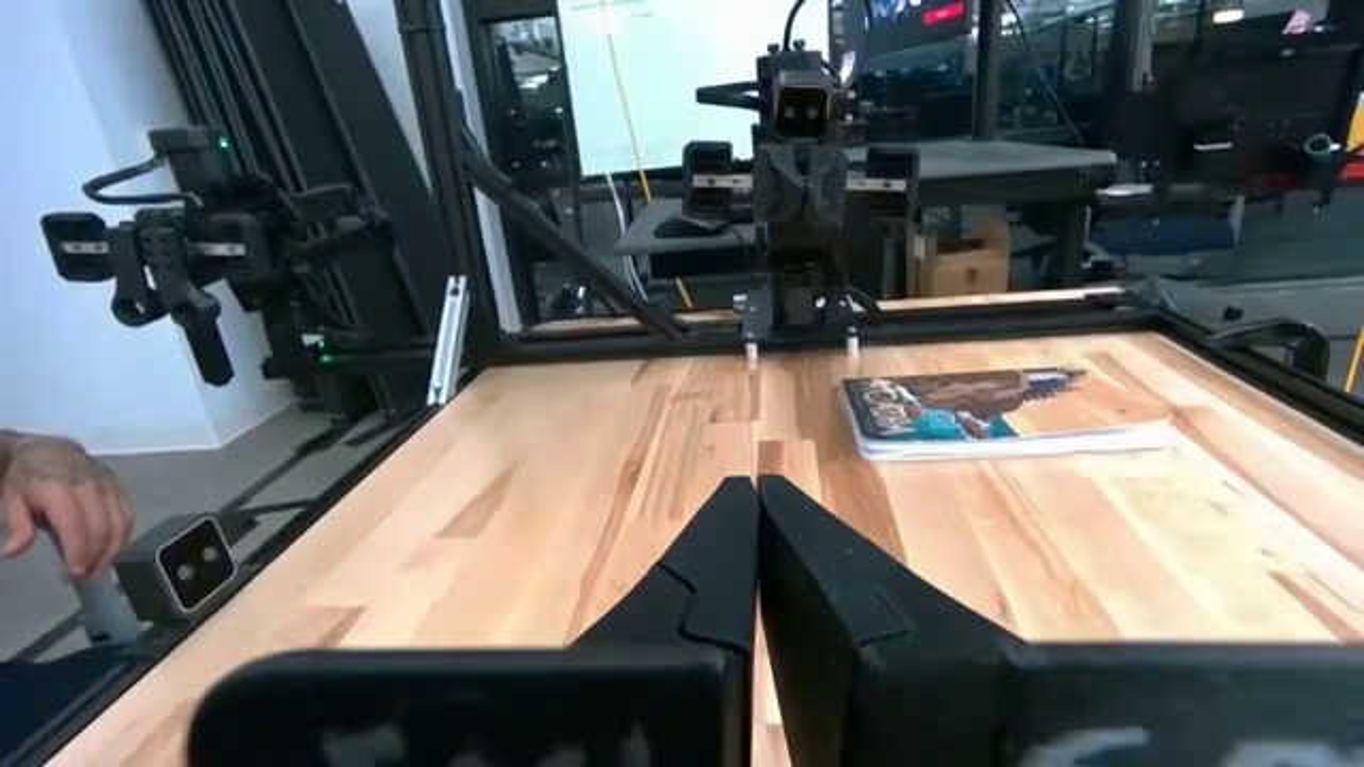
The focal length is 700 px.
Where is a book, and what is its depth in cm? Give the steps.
Pixel: (1026, 412)
Edge pixels: (850, 419), (1165, 406)
Span in pixels = √((1165 - 850)² + (419 - 406)²) = 315 px
Physical span ≈ 24.9 cm
Depth = focal length · physical span / span in pixels = 700 · 24.9 / 315 = 55.3 cm
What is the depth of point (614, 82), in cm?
297.4
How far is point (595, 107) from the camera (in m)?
3.02
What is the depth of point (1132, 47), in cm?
295.9
